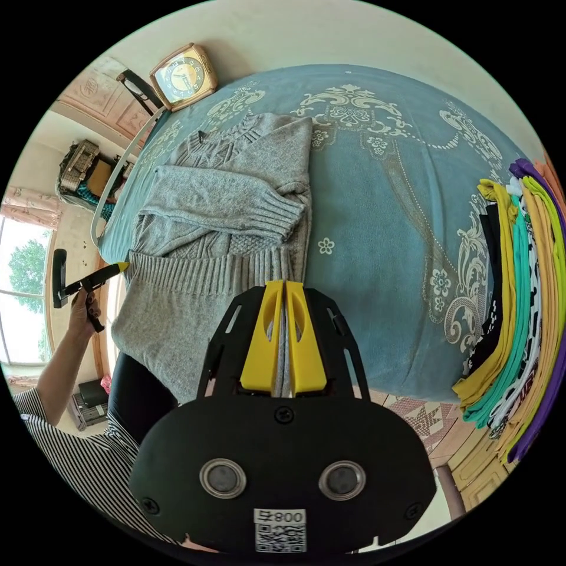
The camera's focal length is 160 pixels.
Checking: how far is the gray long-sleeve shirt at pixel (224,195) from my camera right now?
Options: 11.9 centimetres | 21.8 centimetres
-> 21.8 centimetres
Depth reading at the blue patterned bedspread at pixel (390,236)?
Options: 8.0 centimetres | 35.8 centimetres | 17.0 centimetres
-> 17.0 centimetres
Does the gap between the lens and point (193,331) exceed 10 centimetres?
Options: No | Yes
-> Yes
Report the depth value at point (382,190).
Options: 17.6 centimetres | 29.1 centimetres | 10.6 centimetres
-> 17.6 centimetres
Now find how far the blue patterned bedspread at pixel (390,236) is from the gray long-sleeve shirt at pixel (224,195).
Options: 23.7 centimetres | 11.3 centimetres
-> 23.7 centimetres
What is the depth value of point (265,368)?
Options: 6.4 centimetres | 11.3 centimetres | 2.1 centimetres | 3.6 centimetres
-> 6.4 centimetres
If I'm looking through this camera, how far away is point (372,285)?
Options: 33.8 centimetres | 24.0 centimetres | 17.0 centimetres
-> 17.0 centimetres
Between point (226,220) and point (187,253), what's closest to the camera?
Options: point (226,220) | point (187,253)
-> point (226,220)
